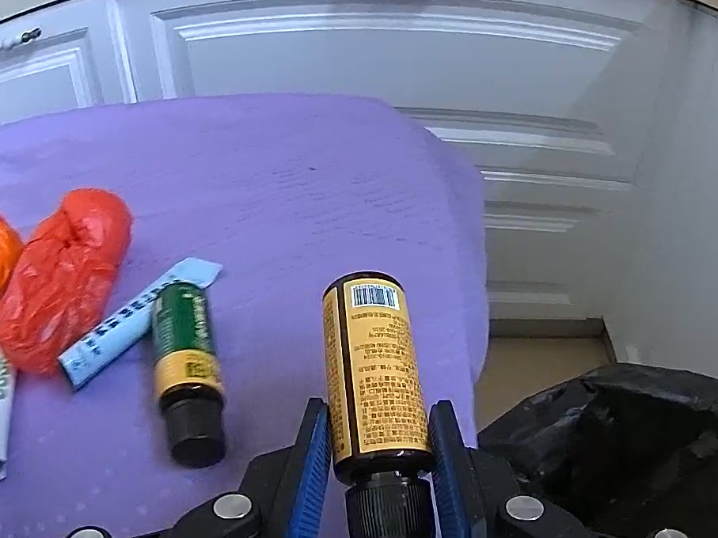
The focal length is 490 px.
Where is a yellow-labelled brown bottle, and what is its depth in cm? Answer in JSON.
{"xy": [381, 454], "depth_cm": 10.2}
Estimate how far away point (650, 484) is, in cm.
27.2
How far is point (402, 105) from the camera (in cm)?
64.3
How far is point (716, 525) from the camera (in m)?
0.244
